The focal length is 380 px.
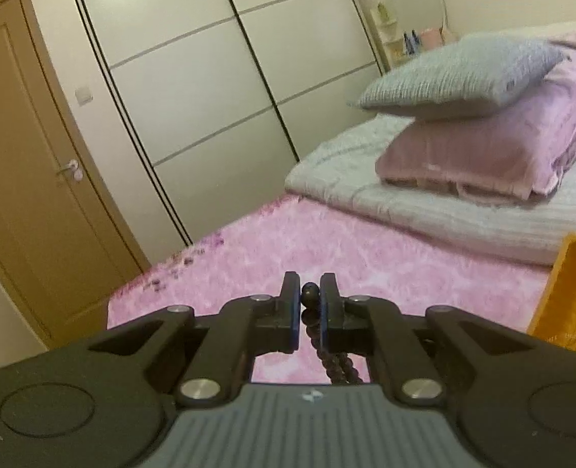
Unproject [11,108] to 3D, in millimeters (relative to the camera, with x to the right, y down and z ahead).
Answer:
(-1581, -641, 1620)

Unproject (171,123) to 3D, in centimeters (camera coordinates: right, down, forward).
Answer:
(-69.2, -63.0, 207.8)

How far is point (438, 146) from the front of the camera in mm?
758

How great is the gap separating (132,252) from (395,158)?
1.726 metres

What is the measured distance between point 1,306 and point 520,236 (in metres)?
2.387

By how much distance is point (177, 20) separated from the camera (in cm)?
192.1

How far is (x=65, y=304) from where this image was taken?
1.987m

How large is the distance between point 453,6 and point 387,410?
227.9 cm

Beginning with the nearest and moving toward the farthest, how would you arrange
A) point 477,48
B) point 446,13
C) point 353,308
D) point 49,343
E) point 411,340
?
point 411,340
point 353,308
point 477,48
point 446,13
point 49,343

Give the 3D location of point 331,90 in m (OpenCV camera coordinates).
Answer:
(0.291, -0.963, 2.402)

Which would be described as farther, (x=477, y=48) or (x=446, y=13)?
(x=446, y=13)

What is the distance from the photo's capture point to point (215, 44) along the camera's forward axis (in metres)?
2.056

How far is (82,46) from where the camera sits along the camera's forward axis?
5.631ft

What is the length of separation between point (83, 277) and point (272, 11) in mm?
2028

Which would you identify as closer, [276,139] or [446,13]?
[446,13]

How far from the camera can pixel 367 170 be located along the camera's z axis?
1.065 metres

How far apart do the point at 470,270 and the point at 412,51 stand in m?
1.939

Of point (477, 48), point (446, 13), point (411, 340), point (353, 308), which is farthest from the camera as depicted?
point (446, 13)

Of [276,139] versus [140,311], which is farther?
[276,139]

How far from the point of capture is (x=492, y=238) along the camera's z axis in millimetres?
629

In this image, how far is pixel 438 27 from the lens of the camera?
1.872 metres

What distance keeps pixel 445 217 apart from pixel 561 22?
4.500 feet

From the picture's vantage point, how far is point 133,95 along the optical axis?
194.5 centimetres
